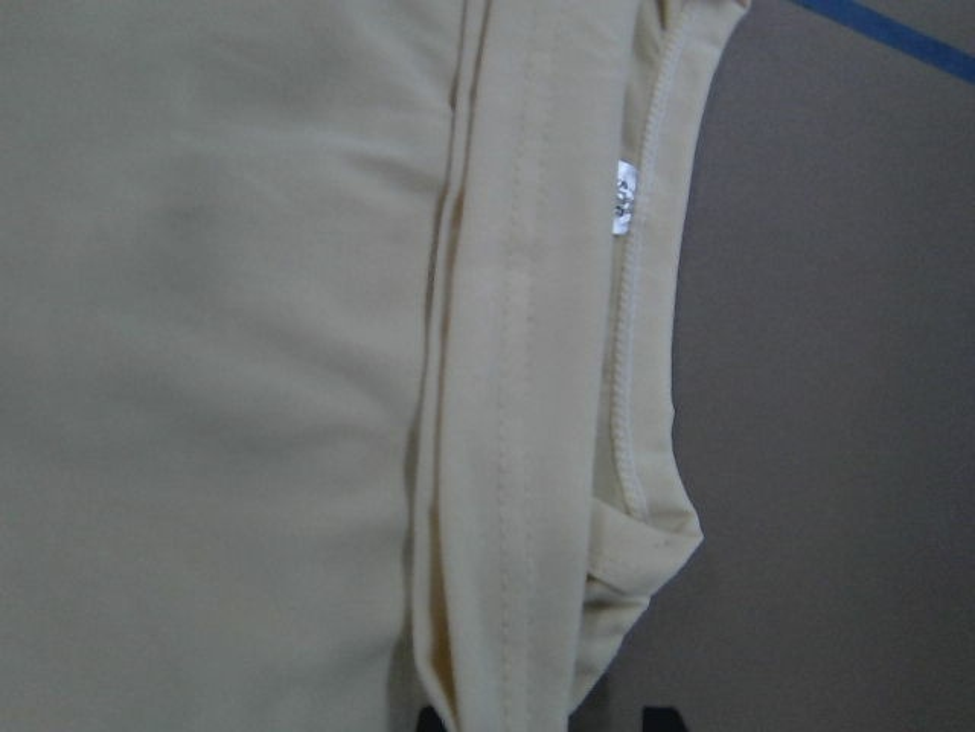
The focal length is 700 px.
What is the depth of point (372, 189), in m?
0.168
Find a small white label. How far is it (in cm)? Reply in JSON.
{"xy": [625, 171], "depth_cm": 18.7}
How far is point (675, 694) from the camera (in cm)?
17.3
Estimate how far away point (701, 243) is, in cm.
19.5
